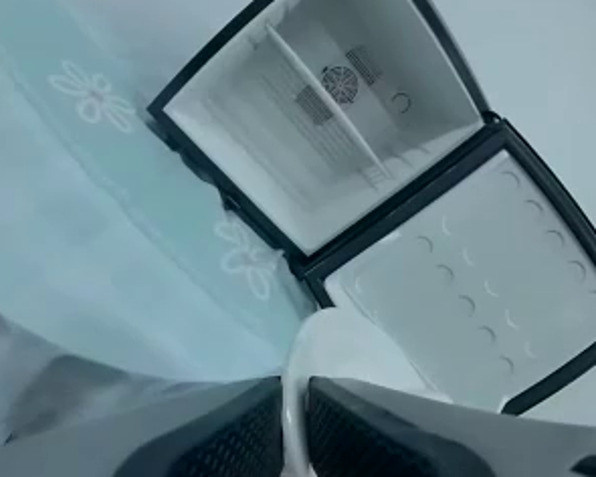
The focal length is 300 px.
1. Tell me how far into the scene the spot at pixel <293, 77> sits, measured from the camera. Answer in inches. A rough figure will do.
Approximately 23in
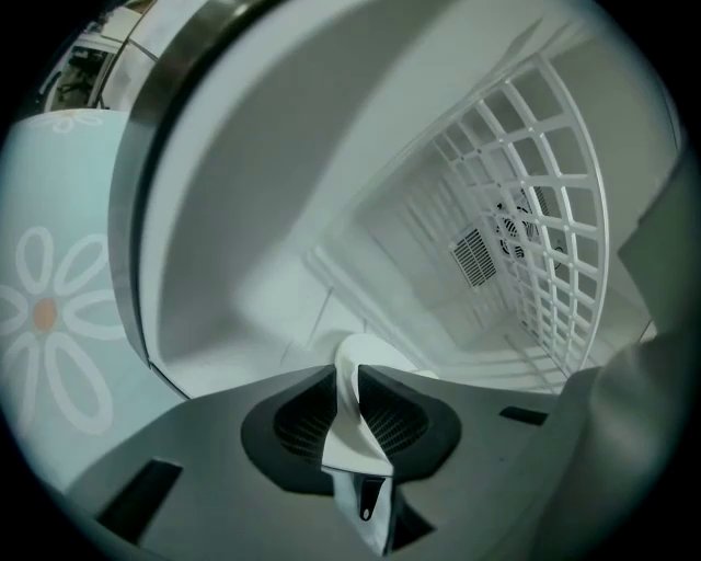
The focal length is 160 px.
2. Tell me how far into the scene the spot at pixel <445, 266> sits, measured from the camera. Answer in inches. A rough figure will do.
Approximately 8in
